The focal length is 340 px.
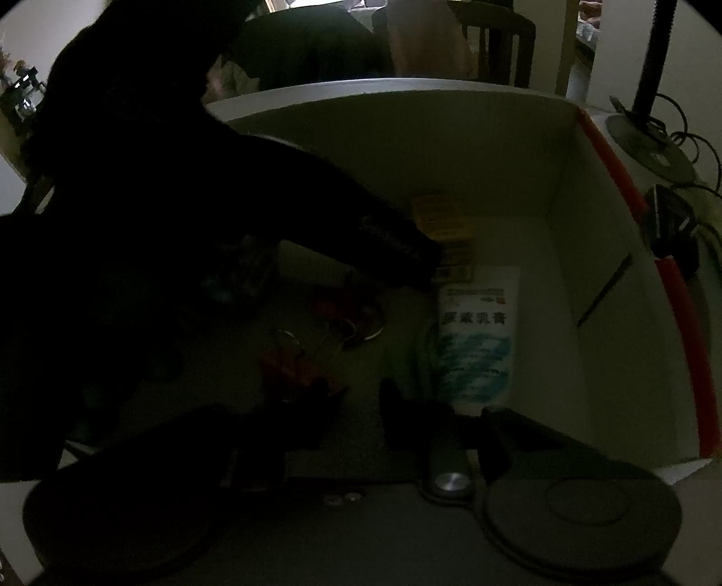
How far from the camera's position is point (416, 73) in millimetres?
754

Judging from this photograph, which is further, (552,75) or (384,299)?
(552,75)

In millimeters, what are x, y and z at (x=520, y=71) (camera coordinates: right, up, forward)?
(441, 638, 656)

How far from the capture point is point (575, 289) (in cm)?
18.3

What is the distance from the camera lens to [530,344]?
188mm

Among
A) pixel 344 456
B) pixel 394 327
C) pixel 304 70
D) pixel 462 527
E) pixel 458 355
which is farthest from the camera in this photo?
pixel 304 70

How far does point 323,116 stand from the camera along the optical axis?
0.18 meters

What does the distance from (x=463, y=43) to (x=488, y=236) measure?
2.656ft

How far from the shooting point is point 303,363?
0.19m

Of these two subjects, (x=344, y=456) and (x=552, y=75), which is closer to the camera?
(x=344, y=456)

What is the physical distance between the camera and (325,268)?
0.716 ft

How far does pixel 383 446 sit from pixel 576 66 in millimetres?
3158

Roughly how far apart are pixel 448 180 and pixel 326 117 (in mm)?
91

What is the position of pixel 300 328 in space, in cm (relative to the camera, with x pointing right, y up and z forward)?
(-3.6, -1.3, 21.6)

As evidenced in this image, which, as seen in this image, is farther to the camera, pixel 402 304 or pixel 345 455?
pixel 402 304

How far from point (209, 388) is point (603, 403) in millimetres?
243

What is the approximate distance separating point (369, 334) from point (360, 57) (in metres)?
0.96

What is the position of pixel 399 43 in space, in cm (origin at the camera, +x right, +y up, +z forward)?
(11.4, 70.6, 68.5)

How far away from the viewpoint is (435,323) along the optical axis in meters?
0.19

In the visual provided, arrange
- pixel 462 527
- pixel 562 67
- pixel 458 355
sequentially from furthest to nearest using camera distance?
pixel 562 67, pixel 458 355, pixel 462 527

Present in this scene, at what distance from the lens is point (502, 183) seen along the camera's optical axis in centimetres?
20.6

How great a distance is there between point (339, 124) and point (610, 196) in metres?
0.16

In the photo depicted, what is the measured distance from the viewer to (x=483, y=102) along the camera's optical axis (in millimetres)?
159
